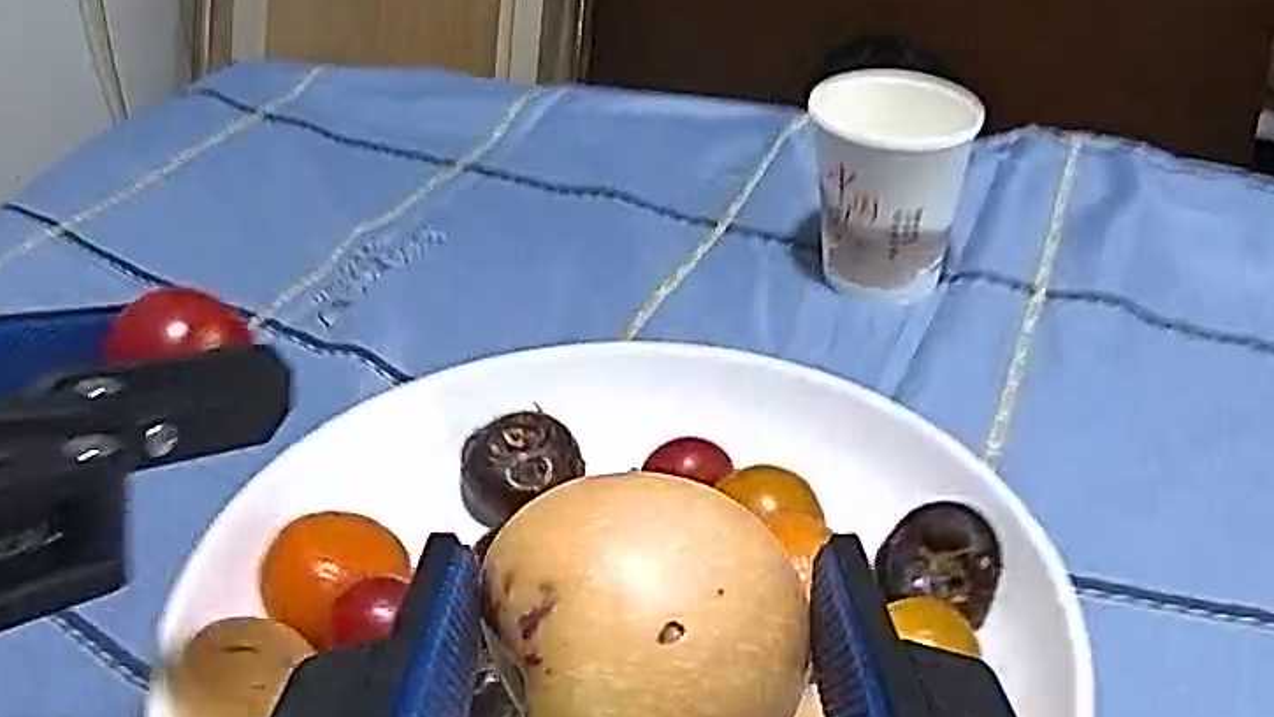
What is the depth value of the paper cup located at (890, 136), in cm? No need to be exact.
Its depth is about 43 centimetres.
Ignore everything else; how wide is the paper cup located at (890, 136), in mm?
Something like 60 millimetres.
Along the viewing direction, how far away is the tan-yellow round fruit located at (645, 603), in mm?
Close to 116 millimetres.
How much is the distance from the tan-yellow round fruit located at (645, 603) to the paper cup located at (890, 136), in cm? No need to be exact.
It's about 35 centimetres.
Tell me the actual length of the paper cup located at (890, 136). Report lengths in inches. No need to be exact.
Somewhere around 4 inches.
